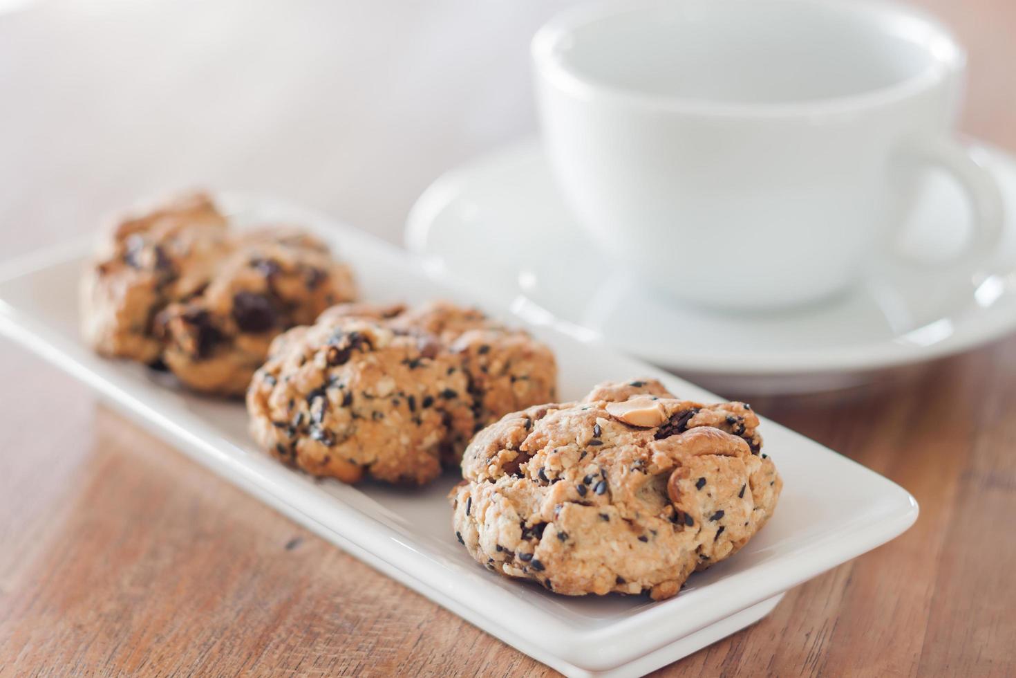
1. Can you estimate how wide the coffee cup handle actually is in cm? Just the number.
2.7
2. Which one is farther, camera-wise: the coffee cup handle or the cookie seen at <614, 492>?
coffee cup handle
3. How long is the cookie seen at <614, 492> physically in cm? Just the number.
5.5
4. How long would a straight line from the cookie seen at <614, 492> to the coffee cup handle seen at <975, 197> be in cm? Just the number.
14.0
